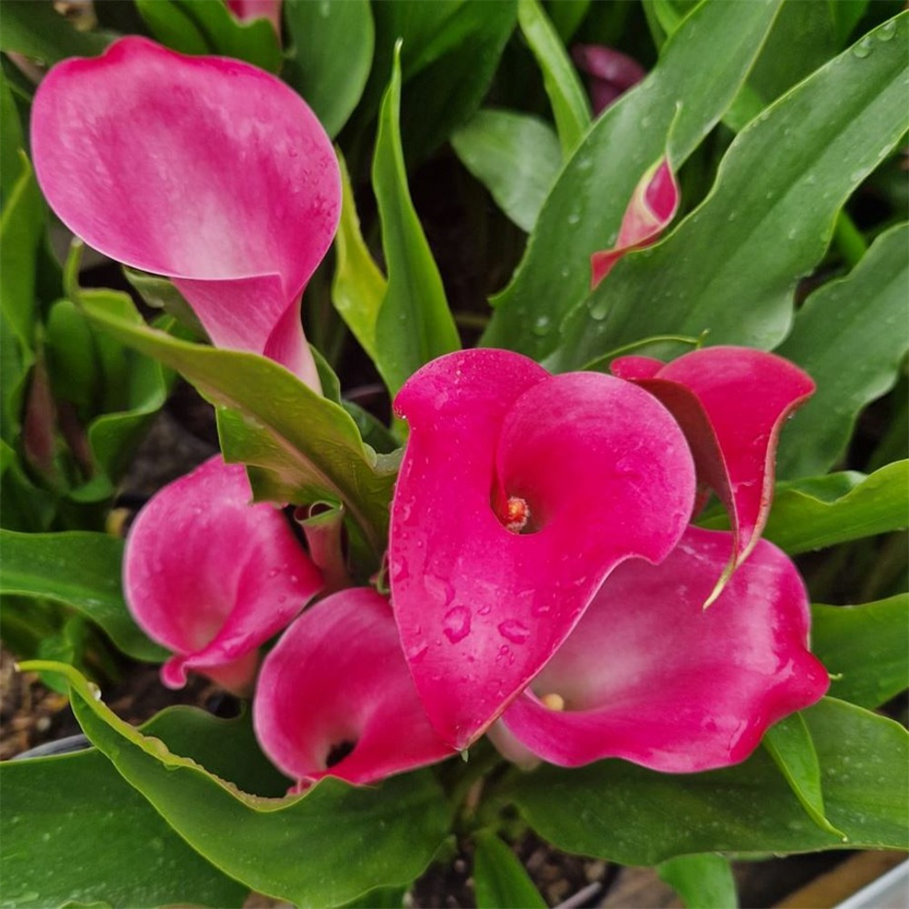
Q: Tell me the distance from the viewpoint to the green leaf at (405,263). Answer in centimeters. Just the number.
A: 43.4
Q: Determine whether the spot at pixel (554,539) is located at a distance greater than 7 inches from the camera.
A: yes
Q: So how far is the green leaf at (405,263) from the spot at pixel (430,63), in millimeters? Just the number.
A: 135
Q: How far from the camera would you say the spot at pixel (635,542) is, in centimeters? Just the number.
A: 30.8
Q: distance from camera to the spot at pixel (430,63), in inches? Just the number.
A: 20.9
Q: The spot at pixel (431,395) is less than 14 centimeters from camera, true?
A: no
